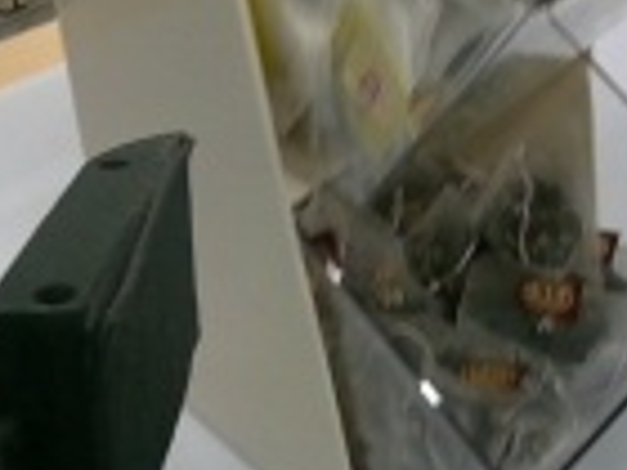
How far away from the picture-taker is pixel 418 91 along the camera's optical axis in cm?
20.1

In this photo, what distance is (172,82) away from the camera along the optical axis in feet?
0.81

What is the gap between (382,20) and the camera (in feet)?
0.65

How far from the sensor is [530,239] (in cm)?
32.5

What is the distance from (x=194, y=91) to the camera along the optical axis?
24.0cm

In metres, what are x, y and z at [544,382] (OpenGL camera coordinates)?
(0.062, -0.039, -0.265)

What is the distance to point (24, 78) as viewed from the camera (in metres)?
0.52

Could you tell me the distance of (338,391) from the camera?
0.28m

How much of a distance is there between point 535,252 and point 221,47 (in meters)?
0.14

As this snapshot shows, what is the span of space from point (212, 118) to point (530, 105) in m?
0.14

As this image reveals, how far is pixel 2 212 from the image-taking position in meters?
0.43

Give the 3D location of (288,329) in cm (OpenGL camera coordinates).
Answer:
(-0.6, -2.5, -26.6)

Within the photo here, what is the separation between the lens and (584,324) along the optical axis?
29.0 centimetres

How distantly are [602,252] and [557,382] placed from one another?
7.0 centimetres

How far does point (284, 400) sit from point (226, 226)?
0.191ft

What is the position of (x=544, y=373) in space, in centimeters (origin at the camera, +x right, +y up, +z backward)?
(6.3, -3.7, -26.8)
